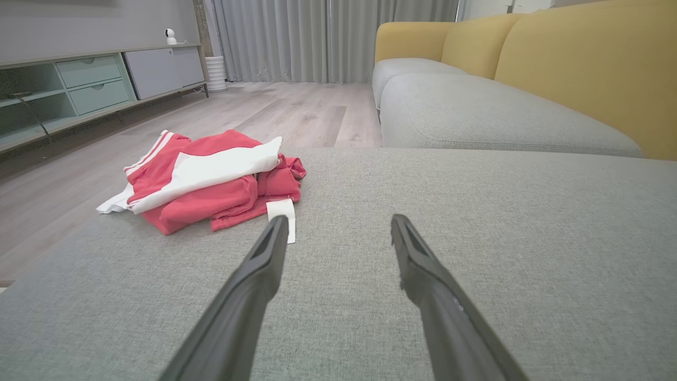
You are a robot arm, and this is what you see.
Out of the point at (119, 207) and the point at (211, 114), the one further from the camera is the point at (211, 114).
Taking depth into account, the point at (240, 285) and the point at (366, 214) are nineteen centimetres apart.
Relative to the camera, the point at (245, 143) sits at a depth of twenty-nine centimetres.
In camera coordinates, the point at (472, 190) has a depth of twenty-nine centimetres.
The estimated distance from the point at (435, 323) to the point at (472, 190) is twenty-five centimetres.
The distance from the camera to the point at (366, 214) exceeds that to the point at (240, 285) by eighteen centimetres.
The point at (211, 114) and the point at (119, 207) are two hundred nine centimetres apart.
